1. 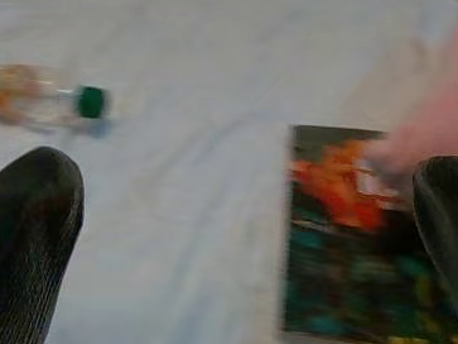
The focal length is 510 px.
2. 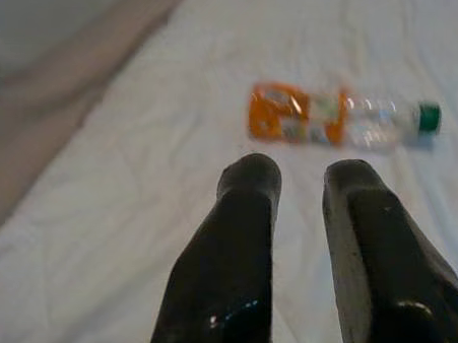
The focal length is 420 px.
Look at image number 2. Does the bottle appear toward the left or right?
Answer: Right.
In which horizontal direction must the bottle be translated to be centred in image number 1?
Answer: Right.
